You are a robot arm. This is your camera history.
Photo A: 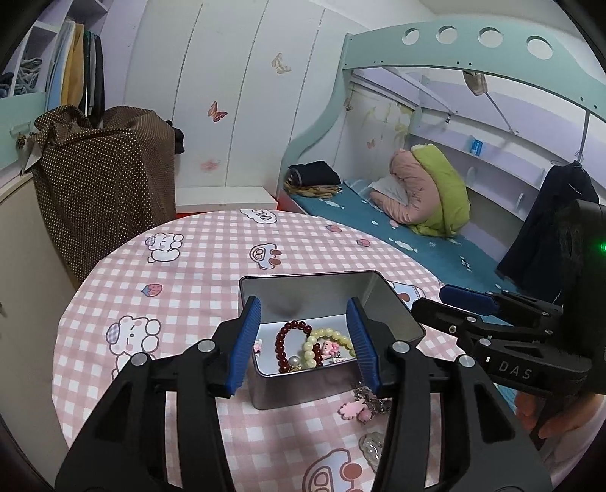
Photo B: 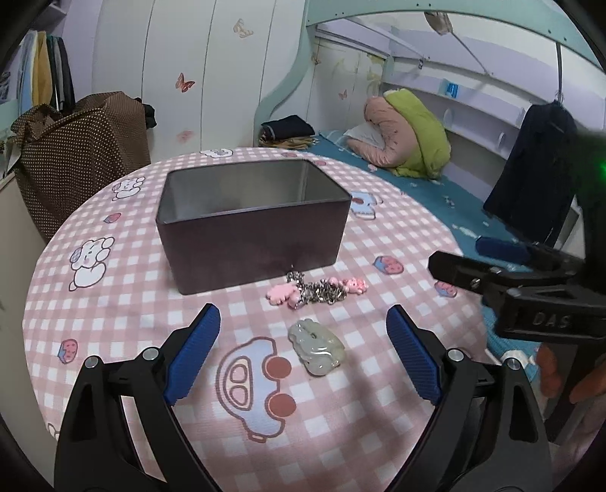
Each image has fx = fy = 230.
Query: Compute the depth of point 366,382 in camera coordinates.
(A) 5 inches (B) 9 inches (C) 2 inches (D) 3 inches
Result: (A) 5 inches
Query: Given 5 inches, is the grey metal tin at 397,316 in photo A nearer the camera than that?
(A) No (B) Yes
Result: (A) No
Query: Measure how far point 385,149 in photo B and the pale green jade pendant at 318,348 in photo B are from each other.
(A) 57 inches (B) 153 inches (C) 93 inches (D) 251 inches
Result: (A) 57 inches
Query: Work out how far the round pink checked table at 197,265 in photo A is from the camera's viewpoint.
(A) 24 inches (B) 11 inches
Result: (B) 11 inches
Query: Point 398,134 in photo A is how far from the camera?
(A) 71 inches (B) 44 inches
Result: (A) 71 inches
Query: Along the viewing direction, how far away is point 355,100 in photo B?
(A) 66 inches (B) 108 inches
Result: (A) 66 inches
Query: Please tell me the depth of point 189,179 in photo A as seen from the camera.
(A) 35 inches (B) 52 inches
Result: (B) 52 inches
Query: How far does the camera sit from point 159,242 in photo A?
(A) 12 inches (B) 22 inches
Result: (A) 12 inches
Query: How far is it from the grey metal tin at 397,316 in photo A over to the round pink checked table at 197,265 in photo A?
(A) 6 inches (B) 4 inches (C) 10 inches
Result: (C) 10 inches
